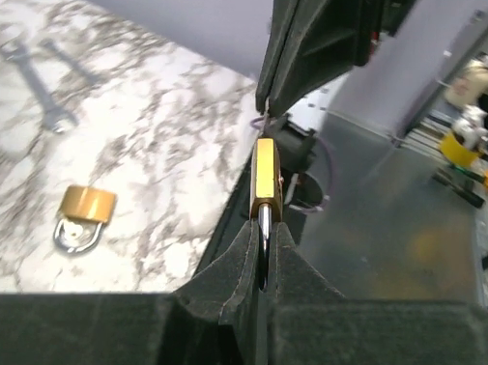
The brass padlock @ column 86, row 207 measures 58 mm across.
